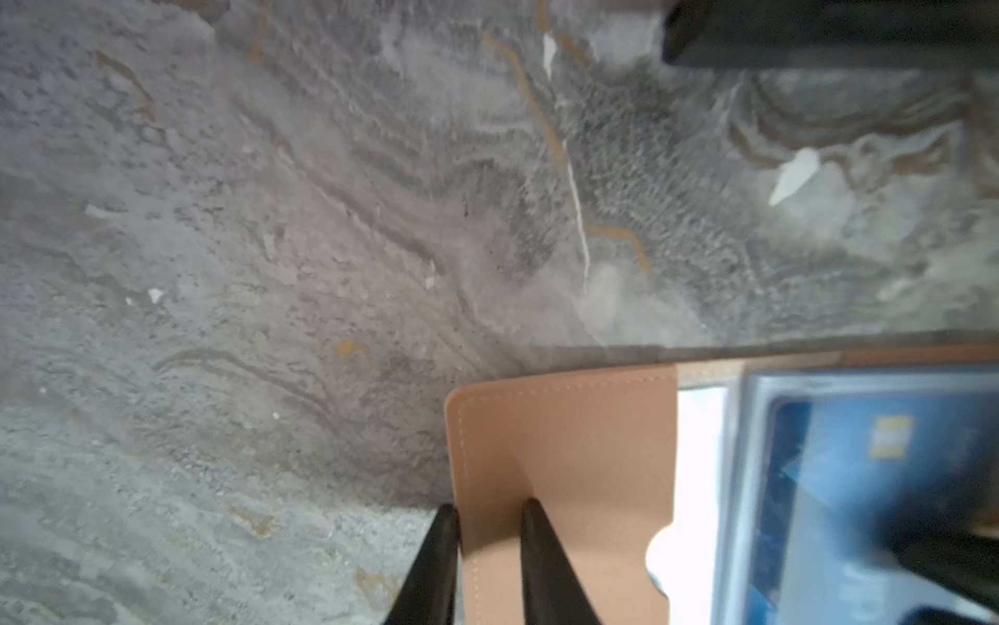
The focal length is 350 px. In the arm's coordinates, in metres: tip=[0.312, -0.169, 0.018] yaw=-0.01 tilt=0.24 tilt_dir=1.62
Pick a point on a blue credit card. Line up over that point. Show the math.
Blue credit card: pixel (879, 465)
Where the gripper would land: (485, 519)
Gap right in the picture ≈ 0.100 m
Gap up in the picture ≈ 0.018 m
Picture right, in the arm's axes = (cos(yaw), sin(yaw)) = (cos(-0.01), sin(-0.01)) = (1.000, -0.010)
Picture up, in the arm's axes = (-sin(yaw), cos(yaw)) = (0.010, 1.000)
Move = gap right · picture right + gap up · picture up = 0.100 · (1.000, -0.010) + 0.018 · (0.010, 1.000) = (0.100, 0.017) m
Target = tip + move = (0.312, -0.169) + (0.100, 0.017) = (0.412, -0.152) m
Distance to move = √(0.100² + 0.017²) = 0.101 m
Lined up already (within 0.02 m)? 0.101 ≥ 0.02, so no
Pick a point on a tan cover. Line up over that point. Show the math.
Tan cover: pixel (570, 439)
Where the gripper would land: (485, 519)
Gap right in the picture ≈ 0.022 m
Gap up in the picture ≈ 0.022 m
Picture right, in the arm's axes = (cos(yaw), sin(yaw)) = (cos(-0.01), sin(-0.01)) = (1.000, -0.010)
Picture up, in the arm's axes = (-sin(yaw), cos(yaw)) = (0.010, 1.000)
Move = gap right · picture right + gap up · picture up = 0.022 · (1.000, -0.010) + 0.022 · (0.010, 1.000) = (0.022, 0.022) m
Target = tip + move = (0.312, -0.169) + (0.022, 0.022) = (0.334, -0.147) m
Distance to move = √(0.022² + 0.022²) = 0.031 m
Lined up already (within 0.02 m)? 0.031 ≥ 0.02, so no
